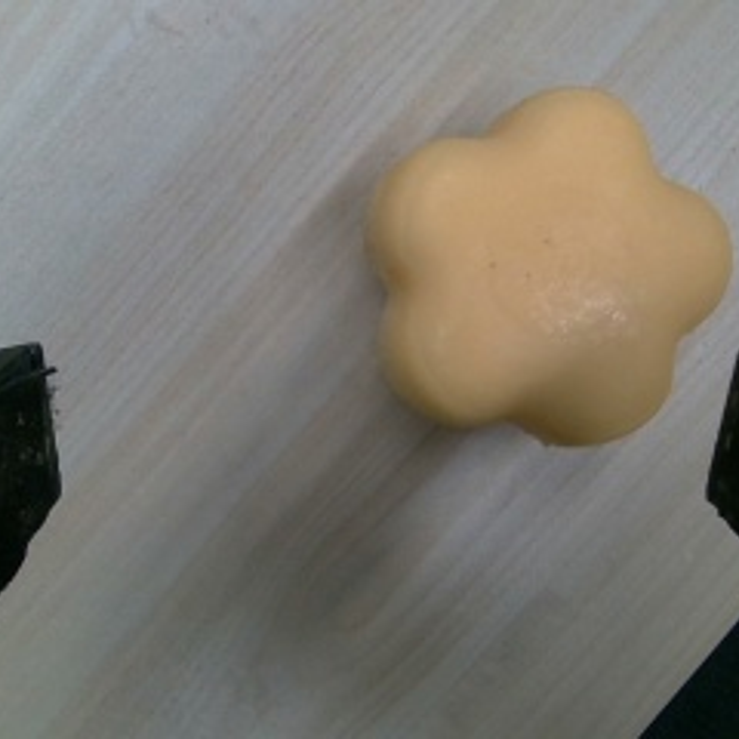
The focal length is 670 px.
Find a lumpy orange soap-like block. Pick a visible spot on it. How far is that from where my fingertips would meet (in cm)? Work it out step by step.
Where the fingertips would meet: pixel (399, 408), depth ≈ 11.2 cm
Lumpy orange soap-like block: pixel (552, 257), depth ≈ 11.0 cm
Ahead = object depth - fingertip depth = 11.0 - 11.2 = -0.2 cm
Right of the fingertips ≈ 2.5 cm
Down from the fingertips ≈ -2.5 cm
Total distance = √(ahead² + right² + down²) = √((-0.2)² + 2.5² + (-2.5)²) = 3.5 cm
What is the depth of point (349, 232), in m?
0.144
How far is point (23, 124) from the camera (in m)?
0.138
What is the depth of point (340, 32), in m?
0.142
